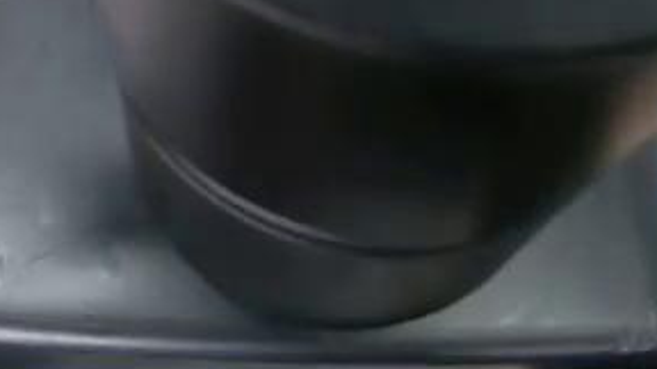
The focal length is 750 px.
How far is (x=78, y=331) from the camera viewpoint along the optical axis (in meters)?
0.067

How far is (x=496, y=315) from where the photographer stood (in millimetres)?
76

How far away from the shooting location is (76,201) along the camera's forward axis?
0.070 metres

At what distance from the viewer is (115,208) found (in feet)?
0.232

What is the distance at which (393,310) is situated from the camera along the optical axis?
0.068 metres

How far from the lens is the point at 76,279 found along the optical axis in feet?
0.224

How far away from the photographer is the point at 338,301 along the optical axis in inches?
2.54

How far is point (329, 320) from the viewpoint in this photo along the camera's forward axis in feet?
0.225
